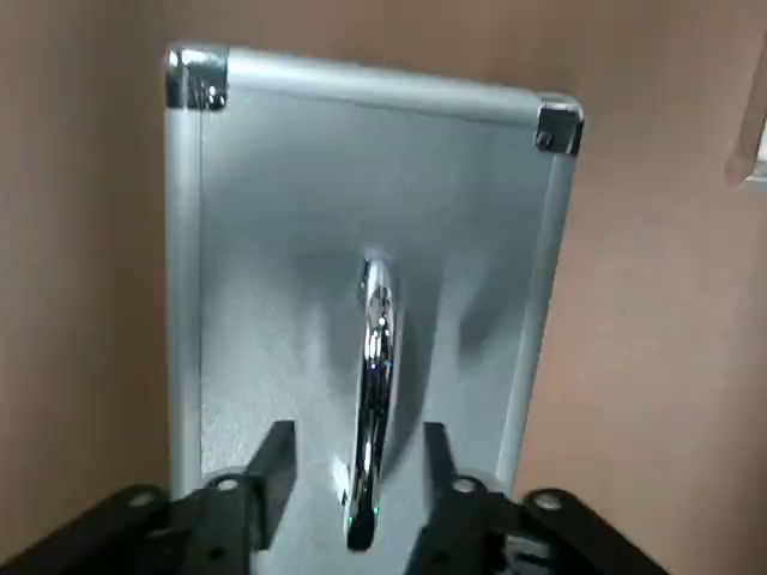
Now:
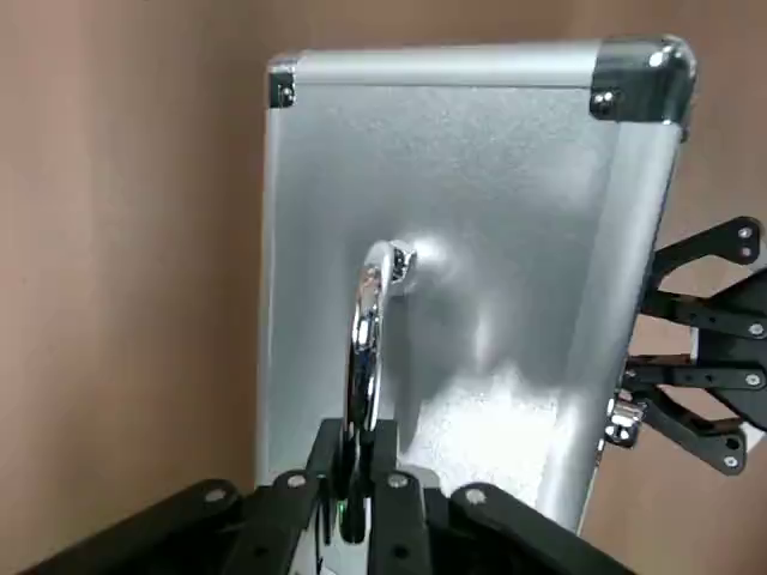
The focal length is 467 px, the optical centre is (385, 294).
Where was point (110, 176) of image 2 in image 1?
out of view
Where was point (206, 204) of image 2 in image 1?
[89, 223]
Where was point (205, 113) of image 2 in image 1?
[78, 118]
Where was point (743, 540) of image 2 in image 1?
[713, 551]
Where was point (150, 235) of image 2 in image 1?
[22, 262]
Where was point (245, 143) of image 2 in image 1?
[129, 151]
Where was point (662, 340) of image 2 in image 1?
[613, 346]
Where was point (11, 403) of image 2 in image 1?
out of view
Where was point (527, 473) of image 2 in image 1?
hidden
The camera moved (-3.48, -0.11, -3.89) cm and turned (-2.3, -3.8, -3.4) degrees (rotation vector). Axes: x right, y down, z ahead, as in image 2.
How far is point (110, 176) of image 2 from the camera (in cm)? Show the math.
Same point in image 1: out of view, so can't triangulate
Depth ~ 34.0 cm
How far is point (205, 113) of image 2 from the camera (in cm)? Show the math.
Same point in image 1: (78, 118)
Lens distortion: small
With the camera's turn undone = (78, 118) rotated by (2.3, 3.8, 3.4) degrees = (127, 87)
Shift in x = 127 - 205 = -78 px
Pixels from centre = 127 - 385 = -258 px
Depth = (focal length * move right - pixels from centre * move ahead) / shift = (467 * (-3.48) - (-258) * (-3.89)) / (-78) = (-1625.16 - 1003.62) / (-78) = -2628.78 / (-78) = 33.7 cm
